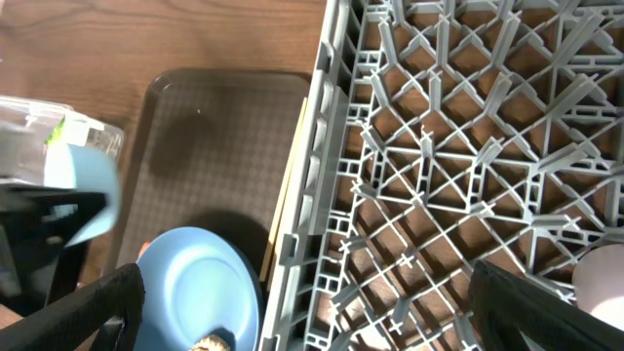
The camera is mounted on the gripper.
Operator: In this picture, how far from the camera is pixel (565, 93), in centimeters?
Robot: 26.3 centimeters
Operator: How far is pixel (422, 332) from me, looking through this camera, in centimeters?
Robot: 31.9 centimeters
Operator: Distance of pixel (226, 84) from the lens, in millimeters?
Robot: 464 millimeters
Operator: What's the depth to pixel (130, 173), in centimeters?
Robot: 50.6 centimeters
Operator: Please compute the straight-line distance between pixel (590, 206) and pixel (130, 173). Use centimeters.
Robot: 58.6 centimeters
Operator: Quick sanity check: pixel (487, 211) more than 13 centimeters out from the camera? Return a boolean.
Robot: true
